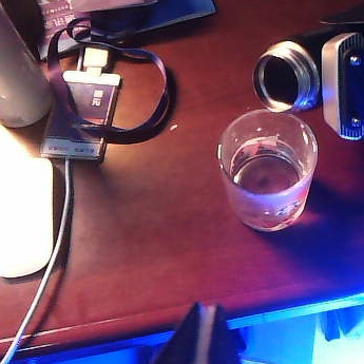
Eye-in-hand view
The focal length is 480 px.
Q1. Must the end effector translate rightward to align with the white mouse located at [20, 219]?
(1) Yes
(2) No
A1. 2

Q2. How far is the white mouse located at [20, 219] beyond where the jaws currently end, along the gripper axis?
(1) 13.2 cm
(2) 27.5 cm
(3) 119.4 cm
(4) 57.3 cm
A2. 2

